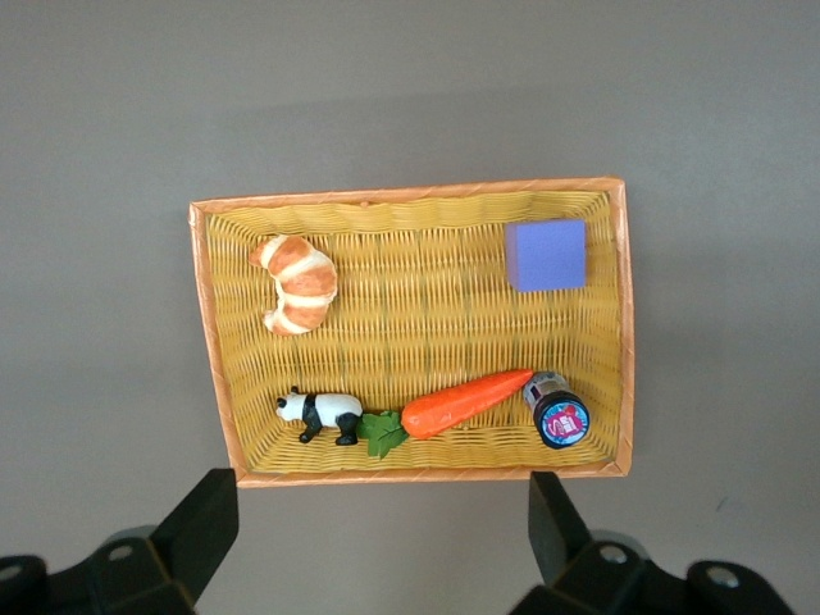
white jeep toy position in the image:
no white jeep toy in this image
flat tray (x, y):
(423, 309)
